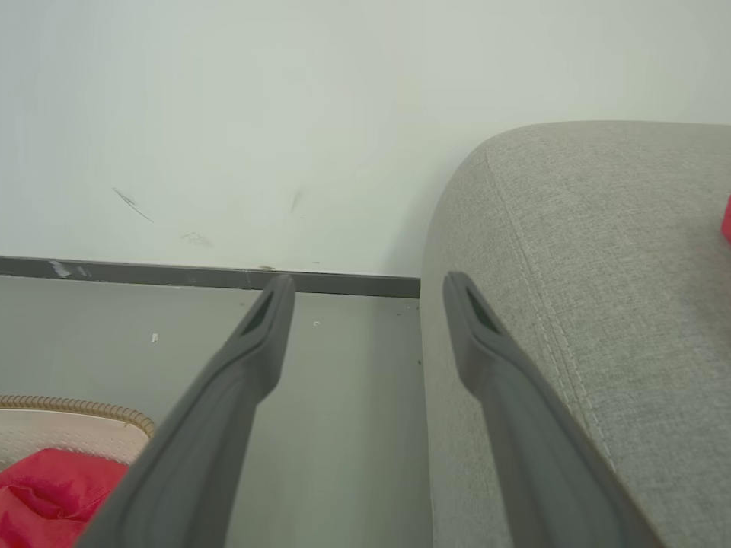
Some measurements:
> Would you say the pale wall seen at x=241, y=115 sits under 10 inches away from the camera? Write 1 for yes and 0 for no.
0
> Point x=659, y=336 closer than 20 inches to the lens? Write 1 for yes and 0 for no.
1
> please estimate depth for point x=349, y=504
(Unit: inches)
About 16.9 inches.
> Please estimate how far point x=349, y=504 lies from the pale wall seen at x=241, y=115. (Unit: inches)
About 18.6 inches.
